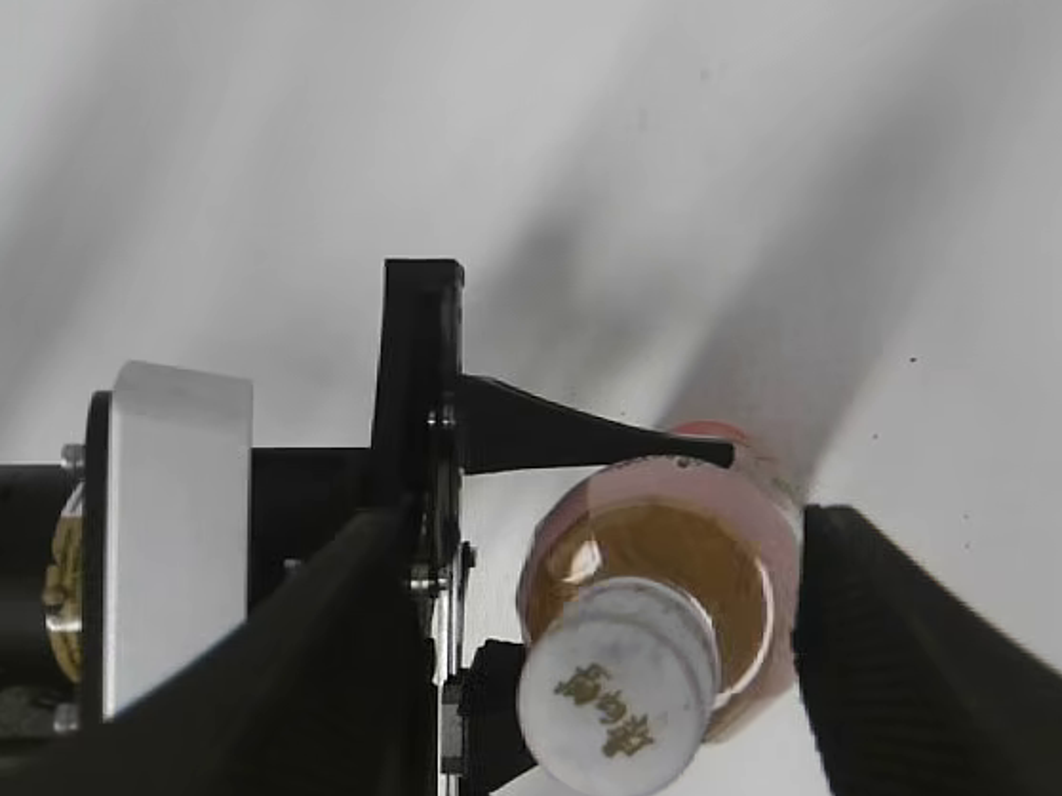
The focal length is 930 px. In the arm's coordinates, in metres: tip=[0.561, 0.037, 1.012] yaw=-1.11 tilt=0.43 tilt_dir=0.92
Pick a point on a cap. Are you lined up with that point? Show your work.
Cap: at (621, 705)
Where the gripper would land: (675, 482)
Error right in the picture ≈ -0.003 m
Error up in the picture ≈ -0.026 m
Picture right, in the arm's axes = (cos(yaw), sin(yaw)) = (cos(-1.11), sin(-1.11)) = (0.445, -0.896)
Picture up, in the arm's axes = (-sin(yaw), cos(yaw)) = (0.896, 0.445)
Move = error right * picture right + error up * picture up = -0.003 * (0.445, -0.896) + (-0.026) * (0.896, 0.445) = (-0.025, -0.009) m
Target = tip + move = (0.561, 0.037) + (-0.025, -0.009) = (0.536, 0.028) m
Length of the move = sqrt((-0.025)^2 + (-0.009)^2) = 0.027 m
Lined up (within 0.02 m)? 0.027 >= 0.02, so no
